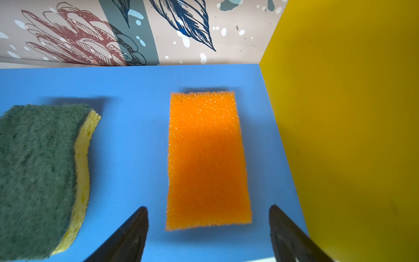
[request] Is 10 cm more than the distance from the fingertips to the orange-topped sponge seen at x=206, y=159? (Y/N)
[reply] Y.
[request] Is 23 cm more than the distance from the fingertips to the blue board seen at x=131, y=135? (Y/N)
[reply] Y.
